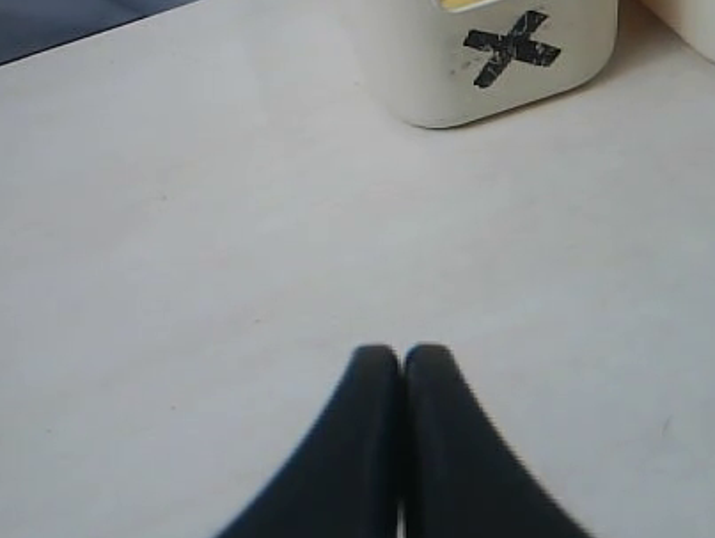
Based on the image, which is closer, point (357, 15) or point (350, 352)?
point (350, 352)

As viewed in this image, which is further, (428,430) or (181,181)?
(181,181)

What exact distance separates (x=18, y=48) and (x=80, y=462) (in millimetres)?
668

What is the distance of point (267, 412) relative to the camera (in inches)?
17.45

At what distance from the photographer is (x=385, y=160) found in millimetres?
532

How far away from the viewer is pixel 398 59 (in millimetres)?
491

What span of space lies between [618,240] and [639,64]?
0.469ft

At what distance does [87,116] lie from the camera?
24.60 inches

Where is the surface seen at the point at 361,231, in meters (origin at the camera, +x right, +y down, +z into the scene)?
(0.002, -0.021, 0.501)

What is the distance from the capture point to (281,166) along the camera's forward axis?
55.0 centimetres

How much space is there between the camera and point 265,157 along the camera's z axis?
55.8cm

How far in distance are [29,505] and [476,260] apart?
0.821ft

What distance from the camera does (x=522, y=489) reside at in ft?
0.273

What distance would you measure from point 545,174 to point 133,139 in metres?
0.282

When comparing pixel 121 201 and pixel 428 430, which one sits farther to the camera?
pixel 121 201

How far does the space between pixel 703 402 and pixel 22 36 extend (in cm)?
82.9

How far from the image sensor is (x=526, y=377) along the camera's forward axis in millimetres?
422

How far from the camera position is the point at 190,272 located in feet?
1.678

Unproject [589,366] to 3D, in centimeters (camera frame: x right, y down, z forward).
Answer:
(11.0, 4.6, 41.8)

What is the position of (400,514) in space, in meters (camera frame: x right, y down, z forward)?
(0.005, 0.027, 0.101)

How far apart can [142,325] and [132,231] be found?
74 millimetres

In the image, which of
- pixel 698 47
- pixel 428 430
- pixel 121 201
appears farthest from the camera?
pixel 121 201

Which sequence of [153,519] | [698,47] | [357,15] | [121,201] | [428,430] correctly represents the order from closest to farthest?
[428,430], [153,519], [357,15], [698,47], [121,201]
